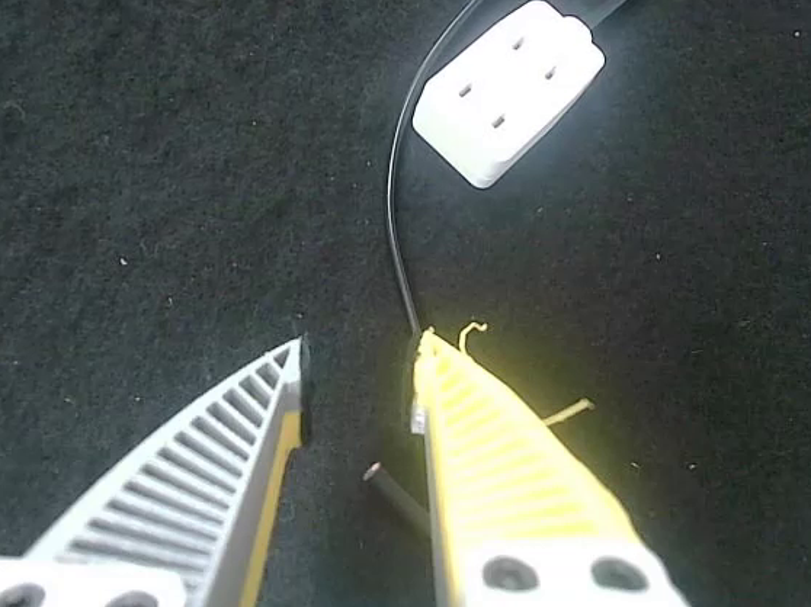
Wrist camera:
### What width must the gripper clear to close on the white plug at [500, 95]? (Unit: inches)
I'd put it at 1.2 inches.

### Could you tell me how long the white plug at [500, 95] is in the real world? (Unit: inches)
I'd guess 2.1 inches.

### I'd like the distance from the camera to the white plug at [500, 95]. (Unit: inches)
It's roughly 6.6 inches from the lens.

